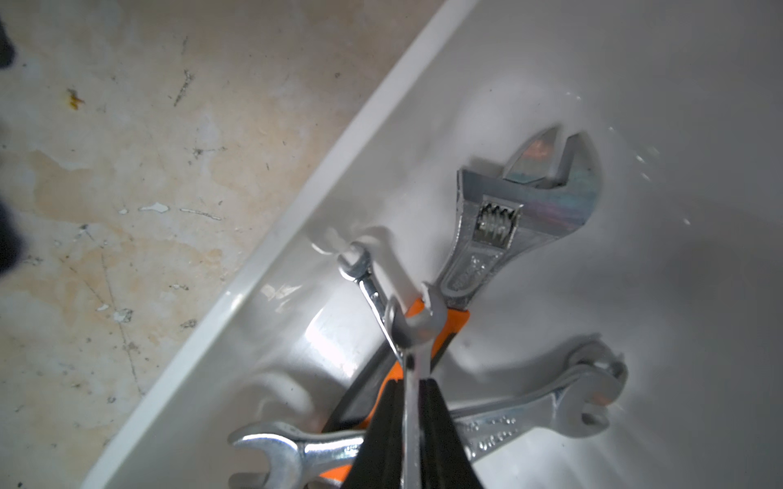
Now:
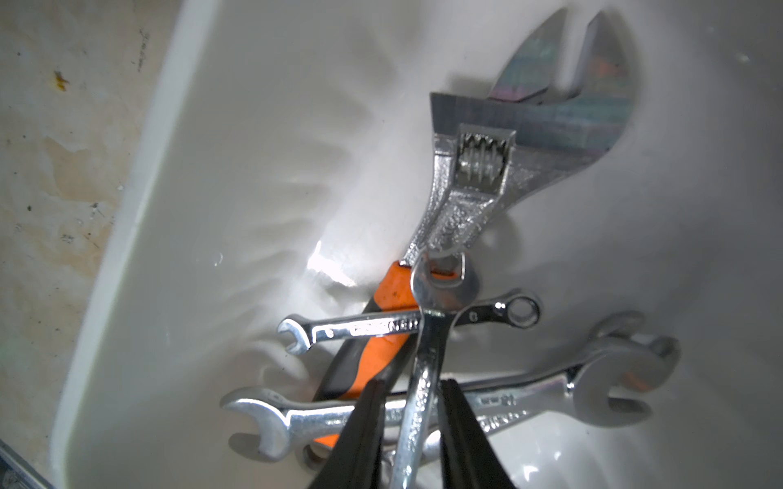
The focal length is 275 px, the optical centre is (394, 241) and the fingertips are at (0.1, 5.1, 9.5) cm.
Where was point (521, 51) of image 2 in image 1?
[527, 149]
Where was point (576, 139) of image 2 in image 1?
[562, 215]
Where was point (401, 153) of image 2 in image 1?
[426, 208]
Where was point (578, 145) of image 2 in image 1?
[563, 219]
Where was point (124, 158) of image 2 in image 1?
[137, 183]
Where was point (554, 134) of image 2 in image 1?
[547, 210]
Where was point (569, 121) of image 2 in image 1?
[558, 202]
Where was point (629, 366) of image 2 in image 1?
[597, 385]
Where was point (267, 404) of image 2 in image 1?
[283, 438]
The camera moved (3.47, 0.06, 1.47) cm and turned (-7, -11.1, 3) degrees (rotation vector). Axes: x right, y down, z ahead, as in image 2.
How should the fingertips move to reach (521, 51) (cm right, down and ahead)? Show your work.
Match in image 1: (527, 149)
Lens distortion: small
Without the rotation = (527, 149) rotated by (7, 11.1, -3) degrees = (604, 85)
Disparity in x = 604 − 521 = 83 px
Pixels from centre = 604 − 394 = 210 px
Depth = (focal length × move right − pixels from centre × move ahead) / disparity = (275 × 3.47 − 210 × 1.47) / 83 = (954.25 − 308.7) / 83 = 645.55 / 83 = 7.8 cm
Right of the camera ≈ 3.6 cm
Down from the camera ≈ -5.0 cm
From the fingertips = (right, down, depth) − fingertips = (3.6, -5.0, 7.8) − (0.1, 5.1, 9.5) = (3.5, -10.1, -1.7) cm
Is that point where the fingertips would close? no
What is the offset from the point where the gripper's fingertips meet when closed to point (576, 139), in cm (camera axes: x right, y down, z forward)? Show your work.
Match in image 1: (562, 215)
Lens distortion: small
Without the rotation = (562, 215) rotated by (7, 11.1, -3) degrees = (649, 161)
Disparity in x = 649 − 576 = 73 px
Pixels from centre = 649 − 394 = 255 px
Depth = (focal length × move right − pixels from centre × move ahead) / disparity = (275 × 3.47 − 255 × 1.47) / 73 = (954.25 − 374.85) / 73 = 579.4 / 73 = 7.9 cm
Right of the camera = (x − centre x) × depth / focal length = (576 − 394) × 7.9 / 275 = 5.2 cm
Down from the camera = (y − centre y) × depth / focal length = (139 − 241) × 7.9 / 275 = -2.9 cm
From the fingertips = (right, down, depth) − fingertips = (5.2, -2.9, 7.9) − (0.1, 5.1, 9.5) = (5.1, -8.0, -1.6) cm
Is that point where the fingertips would close? no
